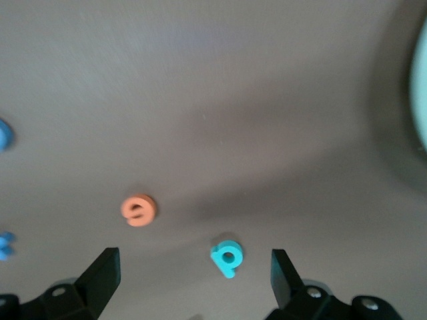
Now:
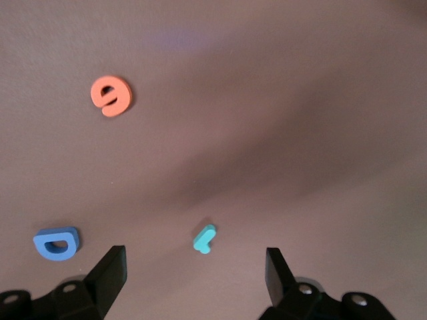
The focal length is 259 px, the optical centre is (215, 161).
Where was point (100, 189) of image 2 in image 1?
hidden
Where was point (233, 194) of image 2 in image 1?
[226, 301]
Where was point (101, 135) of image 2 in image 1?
[123, 234]
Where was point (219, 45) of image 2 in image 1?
[236, 186]
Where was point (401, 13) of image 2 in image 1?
[401, 187]
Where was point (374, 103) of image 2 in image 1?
[369, 253]
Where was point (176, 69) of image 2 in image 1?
[196, 197]
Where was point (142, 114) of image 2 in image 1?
[160, 225]
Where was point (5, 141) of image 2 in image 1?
[46, 224]
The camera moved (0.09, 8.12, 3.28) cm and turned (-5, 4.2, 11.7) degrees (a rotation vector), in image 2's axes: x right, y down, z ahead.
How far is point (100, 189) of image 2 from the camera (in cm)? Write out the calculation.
Match in image 1: hidden, so can't triangulate
Depth by eye ≈ 20.9 cm
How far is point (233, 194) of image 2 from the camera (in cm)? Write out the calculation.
Match in image 1: (226, 301)
Lens distortion: small
Corrected for the turn = (226, 301) rotated by (5, -4.2, -11.7) degrees = (232, 270)
Shift in y = 270 − 194 = 76 px
Pixels from centre = 270 − 161 = 109 px
Depth = (focal length × move down − pixels from centre × move ahead) / shift = (259 × 8.12 − 109 × 3.28) / 76 = (2103.08 − 357.52) / 76 = 1745.56 / 76 = 23.0 cm
